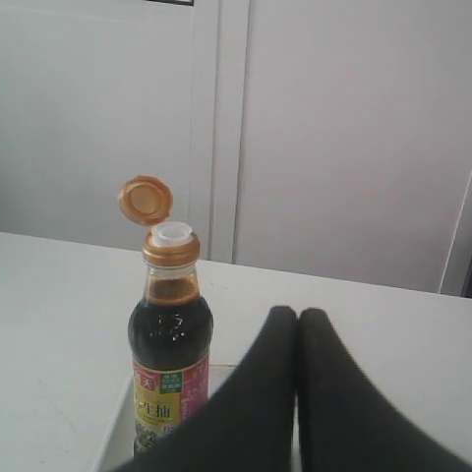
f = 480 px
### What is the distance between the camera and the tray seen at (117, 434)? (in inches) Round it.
Somewhere near 18 in.

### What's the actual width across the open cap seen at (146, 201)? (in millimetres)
The open cap seen at (146, 201): about 39 mm.

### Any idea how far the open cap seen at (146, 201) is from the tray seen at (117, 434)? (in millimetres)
249 mm or so.

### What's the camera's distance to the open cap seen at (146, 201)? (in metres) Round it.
Maybe 0.37 m.

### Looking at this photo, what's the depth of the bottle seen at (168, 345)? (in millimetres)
365 mm from the camera.

